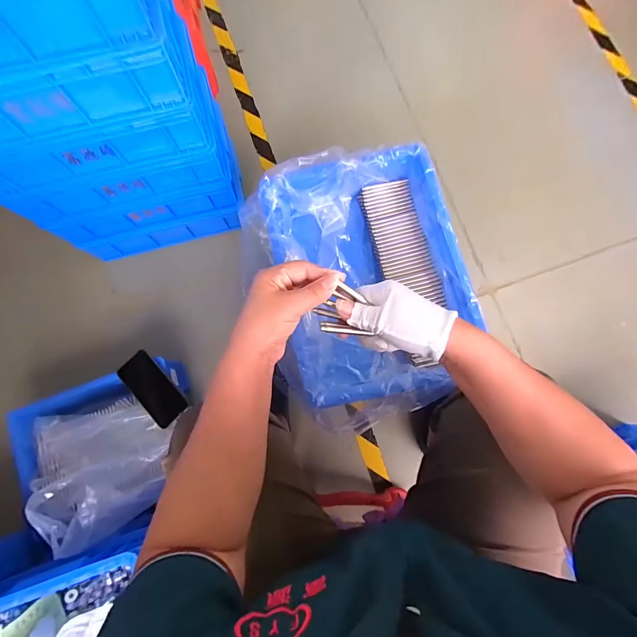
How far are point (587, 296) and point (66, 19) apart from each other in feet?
3.966

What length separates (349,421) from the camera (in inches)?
32.79

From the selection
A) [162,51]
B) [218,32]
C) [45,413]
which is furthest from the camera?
[218,32]

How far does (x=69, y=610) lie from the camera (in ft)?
1.733

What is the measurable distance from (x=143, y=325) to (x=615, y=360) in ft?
4.136

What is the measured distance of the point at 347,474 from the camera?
81.9 cm

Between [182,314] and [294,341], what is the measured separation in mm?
522

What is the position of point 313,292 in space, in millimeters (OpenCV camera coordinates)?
(-5, -26, 352)

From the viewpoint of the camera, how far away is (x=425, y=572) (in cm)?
25.1

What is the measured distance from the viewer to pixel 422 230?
67.0cm

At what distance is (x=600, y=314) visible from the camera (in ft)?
3.190

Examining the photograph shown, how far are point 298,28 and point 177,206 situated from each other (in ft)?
1.858

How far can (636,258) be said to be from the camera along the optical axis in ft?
3.116

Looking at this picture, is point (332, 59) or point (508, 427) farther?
point (332, 59)

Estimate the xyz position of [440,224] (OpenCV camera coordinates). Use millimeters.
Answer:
(209, -161, 609)

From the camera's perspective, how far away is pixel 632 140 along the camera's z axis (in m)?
0.955

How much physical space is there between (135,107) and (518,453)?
0.664 m

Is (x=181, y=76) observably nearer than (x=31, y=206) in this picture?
Yes

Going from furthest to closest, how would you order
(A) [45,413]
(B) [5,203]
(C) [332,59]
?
1. (C) [332,59]
2. (A) [45,413]
3. (B) [5,203]

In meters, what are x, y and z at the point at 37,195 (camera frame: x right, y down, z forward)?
(-0.506, -0.221, 0.639)

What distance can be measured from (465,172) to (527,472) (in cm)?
75.1

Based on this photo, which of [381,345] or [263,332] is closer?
[263,332]

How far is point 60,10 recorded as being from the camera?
1.273 ft
